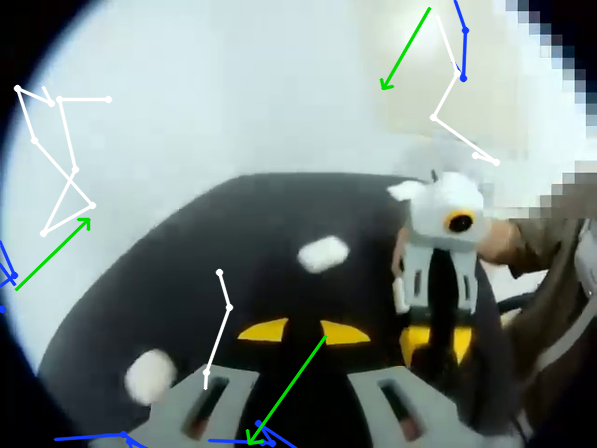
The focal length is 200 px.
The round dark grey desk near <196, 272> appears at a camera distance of 26 cm.
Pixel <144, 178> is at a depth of 36 cm.
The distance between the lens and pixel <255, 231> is 34 cm.
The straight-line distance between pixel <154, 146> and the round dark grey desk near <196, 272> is 37 cm.
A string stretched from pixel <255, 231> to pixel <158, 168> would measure 34 cm.
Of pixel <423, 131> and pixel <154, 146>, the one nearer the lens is pixel <154, 146>.
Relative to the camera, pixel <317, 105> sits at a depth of 51 cm.
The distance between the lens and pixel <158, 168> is 39 cm.
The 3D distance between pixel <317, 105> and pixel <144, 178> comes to 53 cm.
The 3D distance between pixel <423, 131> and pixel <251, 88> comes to 57 cm.
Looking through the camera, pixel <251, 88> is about 53 cm away.
